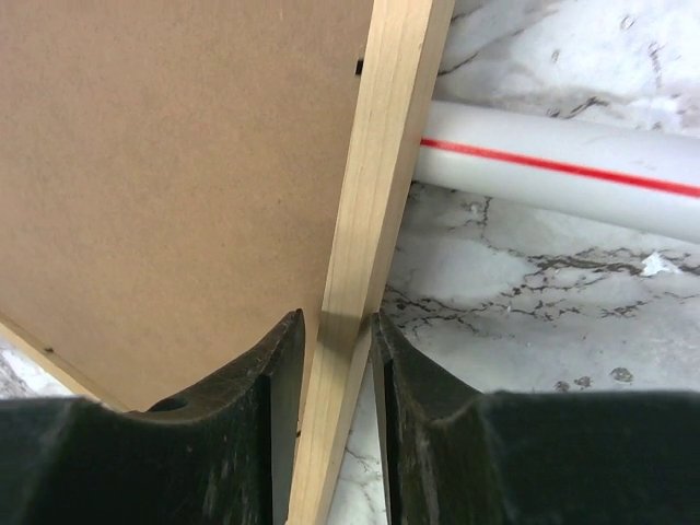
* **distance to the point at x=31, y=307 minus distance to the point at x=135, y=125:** 0.099 metres
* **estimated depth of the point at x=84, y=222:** 0.216 metres
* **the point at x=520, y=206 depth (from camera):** 0.142 metres
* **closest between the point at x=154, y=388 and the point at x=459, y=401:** the point at x=459, y=401
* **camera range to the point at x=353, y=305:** 0.142 metres
